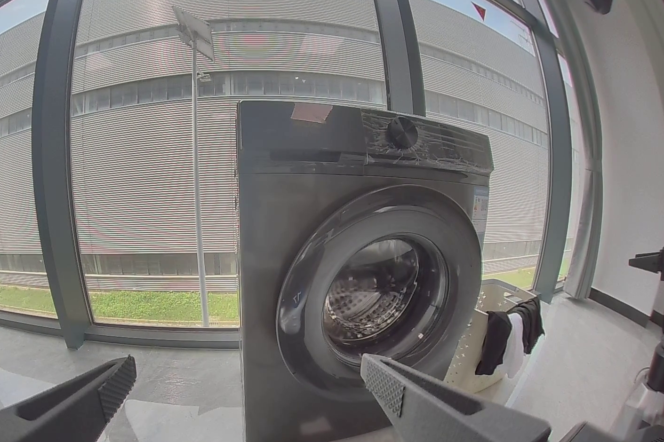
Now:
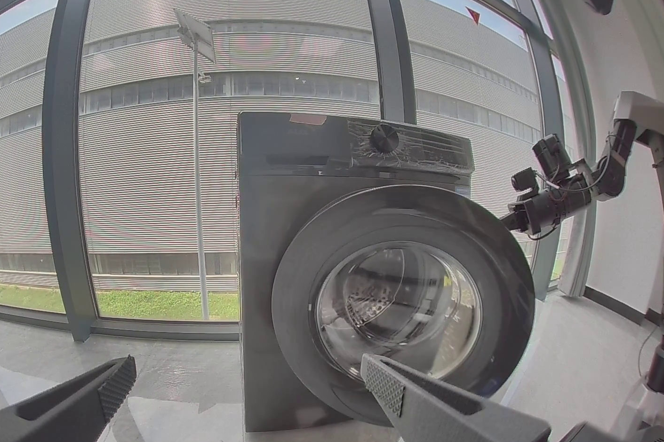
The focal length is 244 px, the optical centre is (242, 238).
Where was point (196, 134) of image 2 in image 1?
[195, 133]
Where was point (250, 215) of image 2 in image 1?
[251, 218]
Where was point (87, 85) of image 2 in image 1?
[85, 85]
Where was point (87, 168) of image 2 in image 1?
[86, 168]
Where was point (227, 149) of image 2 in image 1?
[226, 147]
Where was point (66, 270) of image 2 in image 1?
[57, 275]
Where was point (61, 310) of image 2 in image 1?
[54, 315]
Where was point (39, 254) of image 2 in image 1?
[38, 255]
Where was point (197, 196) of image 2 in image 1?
[196, 196]
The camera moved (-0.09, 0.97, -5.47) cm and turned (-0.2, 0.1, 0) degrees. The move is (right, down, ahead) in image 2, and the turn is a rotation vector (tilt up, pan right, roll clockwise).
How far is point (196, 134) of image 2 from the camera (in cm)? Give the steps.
Same point in image 1: (195, 133)
Lens distortion: small
Corrected for the turn = (195, 133) rotated by (0.2, -0.1, 0) degrees = (194, 132)
Shift in x = 194 - 196 = -2 px, too small to triangulate
Depth by eye ≈ 95.9 cm
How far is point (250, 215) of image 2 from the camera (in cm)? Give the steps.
Same point in image 1: (251, 218)
Lens distortion: small
Corrected for the turn = (251, 218) rotated by (0.2, -0.1, 0) degrees = (251, 217)
Shift in y = 217 - 215 = 2 px, too small to triangulate
Depth by eye ≈ 46.0 cm
